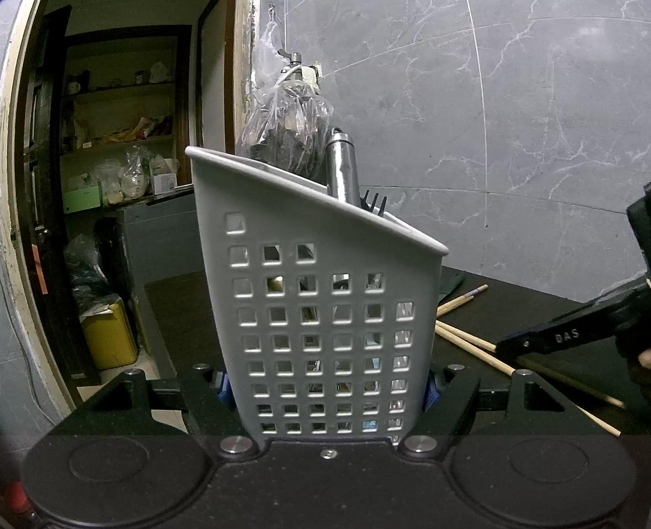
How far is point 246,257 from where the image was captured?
7.9 centimetres

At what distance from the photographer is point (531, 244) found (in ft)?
1.371

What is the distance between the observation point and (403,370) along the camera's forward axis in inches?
3.47

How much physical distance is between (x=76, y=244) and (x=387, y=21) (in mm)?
1758

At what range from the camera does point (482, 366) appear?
255mm

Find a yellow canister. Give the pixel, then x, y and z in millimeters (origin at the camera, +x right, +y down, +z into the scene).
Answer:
(109, 335), at (-1116, 355, 1323)

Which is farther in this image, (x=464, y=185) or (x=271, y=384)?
(x=464, y=185)

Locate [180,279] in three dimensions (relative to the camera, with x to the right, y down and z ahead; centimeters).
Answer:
(-27.2, 2.6, 55.0)

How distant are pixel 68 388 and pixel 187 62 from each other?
6.351ft

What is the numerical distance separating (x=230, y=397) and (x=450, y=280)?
45.2cm

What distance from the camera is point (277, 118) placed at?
0.582 metres

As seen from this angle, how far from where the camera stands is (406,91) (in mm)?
539

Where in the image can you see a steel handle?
(342,165)

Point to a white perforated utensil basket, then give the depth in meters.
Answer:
[326, 303], 0.082 meters

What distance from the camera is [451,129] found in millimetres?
489

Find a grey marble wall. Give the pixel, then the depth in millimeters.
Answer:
(515, 135), 397 millimeters

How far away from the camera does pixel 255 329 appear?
8.6 centimetres

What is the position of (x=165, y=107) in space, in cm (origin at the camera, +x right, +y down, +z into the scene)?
(-103.0, -102.7, 166.8)

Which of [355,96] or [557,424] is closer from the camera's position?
[557,424]

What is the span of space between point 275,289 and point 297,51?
940 millimetres

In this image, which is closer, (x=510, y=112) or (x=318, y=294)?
(x=318, y=294)
